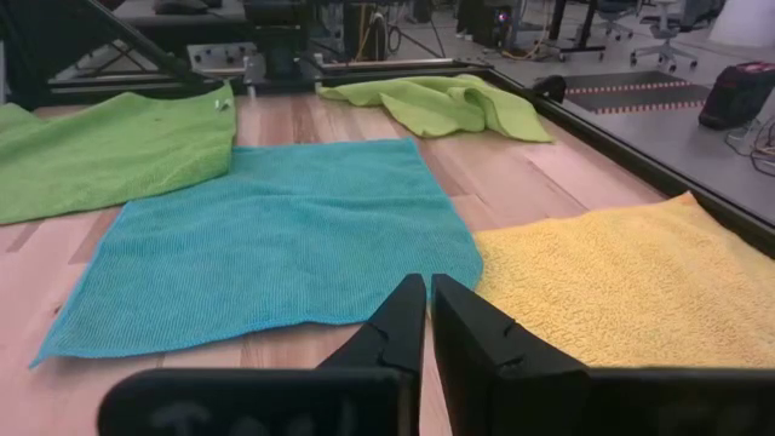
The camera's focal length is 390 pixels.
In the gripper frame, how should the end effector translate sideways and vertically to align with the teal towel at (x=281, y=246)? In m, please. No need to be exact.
left 0.10 metres, down 0.08 metres
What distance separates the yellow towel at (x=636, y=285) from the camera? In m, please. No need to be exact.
around 0.29 metres
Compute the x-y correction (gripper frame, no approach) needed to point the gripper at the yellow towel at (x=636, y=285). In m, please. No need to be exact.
right 0.17 metres, down 0.09 metres
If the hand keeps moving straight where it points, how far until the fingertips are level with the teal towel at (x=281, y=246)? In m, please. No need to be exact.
around 0.19 metres
